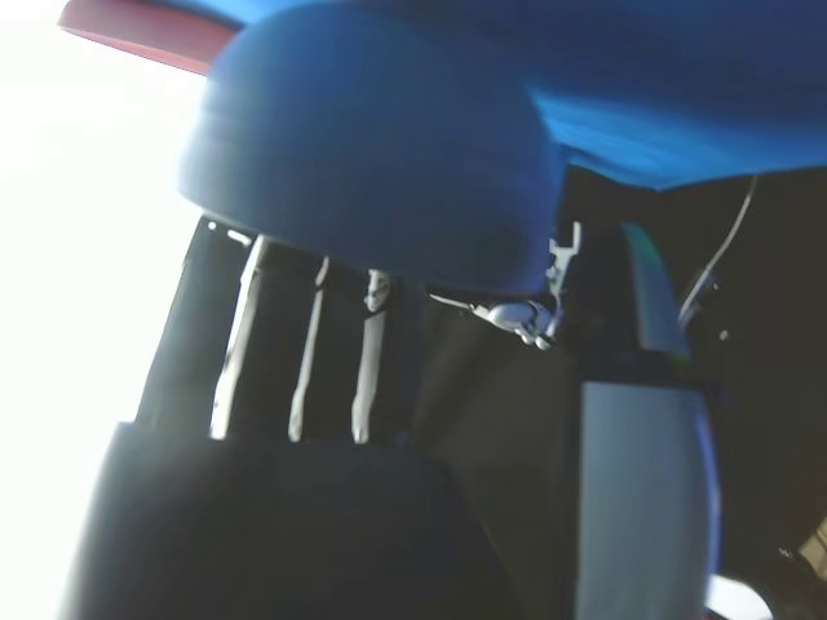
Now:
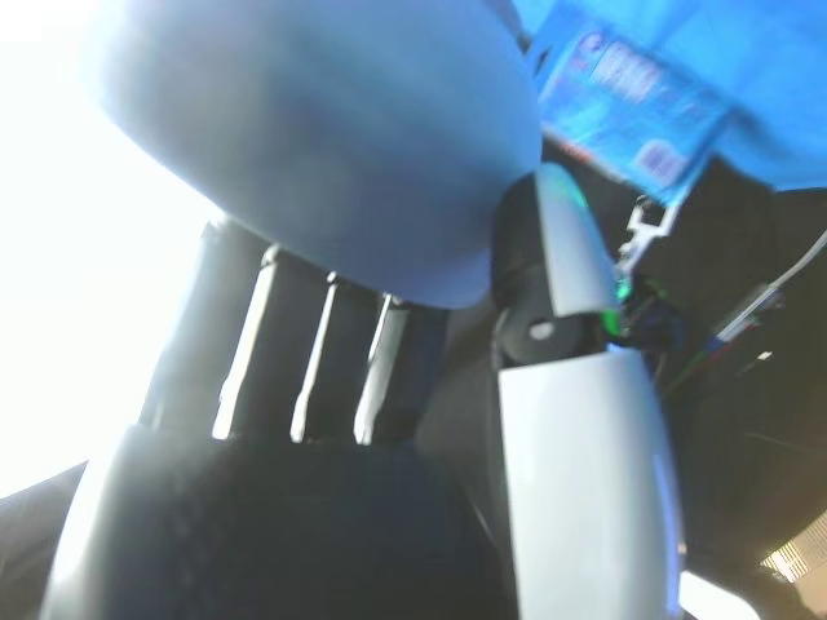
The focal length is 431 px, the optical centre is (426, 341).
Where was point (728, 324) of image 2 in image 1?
[679, 312]
